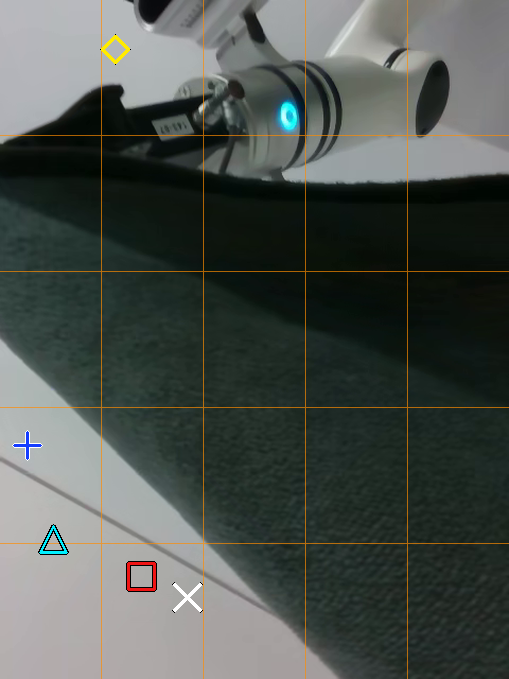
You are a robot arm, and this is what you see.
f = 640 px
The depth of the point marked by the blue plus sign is sixty-four centimetres.
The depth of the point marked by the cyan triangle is fifty-six centimetres.
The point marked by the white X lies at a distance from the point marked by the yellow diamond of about sixty-six centimetres.
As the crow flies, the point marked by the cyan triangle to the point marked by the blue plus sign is twelve centimetres.
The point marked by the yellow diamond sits eighty-three centimetres from the camera.
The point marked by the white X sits fifty-five centimetres from the camera.
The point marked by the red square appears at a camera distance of fifty-six centimetres.
